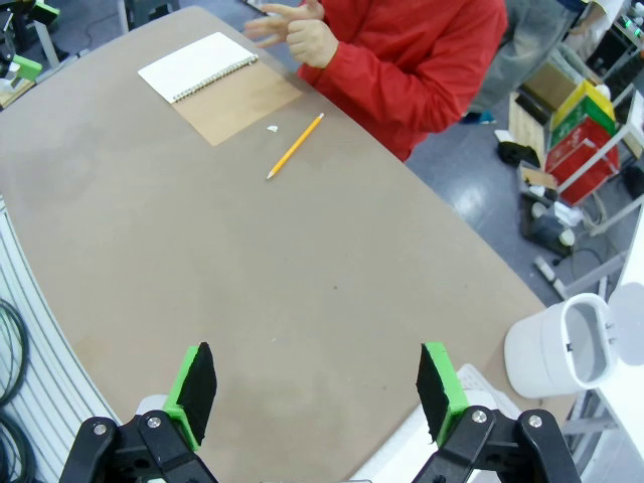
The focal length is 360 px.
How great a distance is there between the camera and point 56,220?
469 mm

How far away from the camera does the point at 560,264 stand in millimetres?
1745

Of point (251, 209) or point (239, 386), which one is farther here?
point (251, 209)

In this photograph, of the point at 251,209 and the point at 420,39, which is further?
the point at 420,39

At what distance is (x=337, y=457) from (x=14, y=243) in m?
0.737

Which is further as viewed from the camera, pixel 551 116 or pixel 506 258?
pixel 551 116

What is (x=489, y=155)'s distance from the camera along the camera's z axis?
1.956m

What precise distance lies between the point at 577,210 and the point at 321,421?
1.805 metres

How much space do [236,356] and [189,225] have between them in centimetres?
20.0

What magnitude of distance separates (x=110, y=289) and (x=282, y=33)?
1.712 ft

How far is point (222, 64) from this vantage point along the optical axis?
648 mm

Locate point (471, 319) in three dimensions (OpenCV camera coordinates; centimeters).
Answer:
(22.9, 10.6, 52.4)

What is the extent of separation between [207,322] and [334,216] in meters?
0.243

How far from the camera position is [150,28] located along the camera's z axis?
0.681 m

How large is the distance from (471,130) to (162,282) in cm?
206.2

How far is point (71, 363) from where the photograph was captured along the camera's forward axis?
0.511 metres

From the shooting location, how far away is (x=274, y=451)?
406 mm

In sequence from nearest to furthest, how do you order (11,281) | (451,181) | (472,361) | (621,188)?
(472,361)
(11,281)
(451,181)
(621,188)

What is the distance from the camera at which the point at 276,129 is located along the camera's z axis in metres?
0.604

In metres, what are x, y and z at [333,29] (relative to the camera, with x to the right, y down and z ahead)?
(0.022, -0.457, 0.661)

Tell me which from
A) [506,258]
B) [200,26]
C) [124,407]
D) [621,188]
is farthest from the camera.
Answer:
[621,188]

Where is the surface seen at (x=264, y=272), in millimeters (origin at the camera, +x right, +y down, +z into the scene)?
(-81, 30, 499)

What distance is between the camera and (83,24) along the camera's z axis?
183.5 cm
